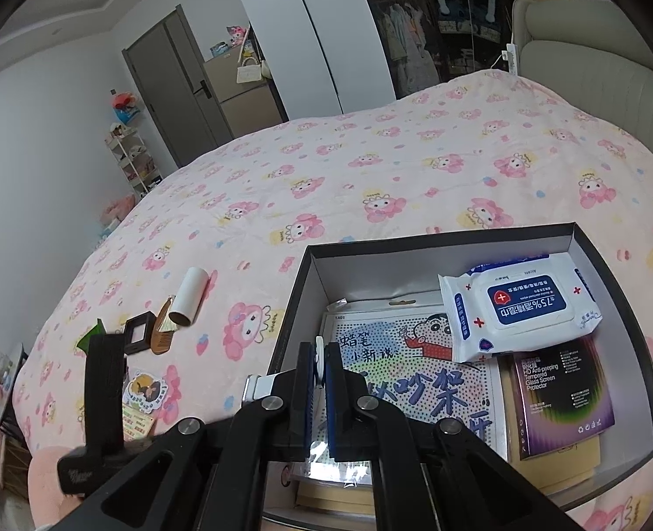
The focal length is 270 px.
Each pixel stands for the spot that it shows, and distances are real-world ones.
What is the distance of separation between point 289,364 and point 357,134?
0.773m

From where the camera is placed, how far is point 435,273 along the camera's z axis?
0.252m

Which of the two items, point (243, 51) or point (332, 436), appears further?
point (243, 51)

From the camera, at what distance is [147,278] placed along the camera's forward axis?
1.609 ft

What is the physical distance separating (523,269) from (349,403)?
0.231m

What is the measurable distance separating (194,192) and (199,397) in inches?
28.10

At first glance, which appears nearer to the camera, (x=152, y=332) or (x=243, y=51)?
(x=152, y=332)

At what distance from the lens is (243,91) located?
1.618 meters

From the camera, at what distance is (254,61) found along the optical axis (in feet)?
4.727

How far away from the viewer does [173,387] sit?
0.287 meters

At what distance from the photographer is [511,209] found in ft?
1.143

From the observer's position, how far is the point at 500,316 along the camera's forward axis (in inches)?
7.40

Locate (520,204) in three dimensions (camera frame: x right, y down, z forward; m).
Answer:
(0.313, -0.102, 0.345)

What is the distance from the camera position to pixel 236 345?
12.12 inches

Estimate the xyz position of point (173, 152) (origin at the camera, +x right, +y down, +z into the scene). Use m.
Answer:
(-1.651, -1.267, 2.429)

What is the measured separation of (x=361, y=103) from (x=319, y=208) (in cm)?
148.7

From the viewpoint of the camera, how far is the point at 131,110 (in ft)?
5.936

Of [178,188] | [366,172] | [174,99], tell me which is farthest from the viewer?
[174,99]

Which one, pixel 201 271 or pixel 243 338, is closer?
pixel 243 338

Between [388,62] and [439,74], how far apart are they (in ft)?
1.127

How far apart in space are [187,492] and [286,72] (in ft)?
6.467

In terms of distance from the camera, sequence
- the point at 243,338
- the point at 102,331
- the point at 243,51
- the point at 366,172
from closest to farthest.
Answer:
the point at 243,338, the point at 102,331, the point at 366,172, the point at 243,51

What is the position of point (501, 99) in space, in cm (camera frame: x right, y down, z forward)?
(56.5, -54.1, 61.0)
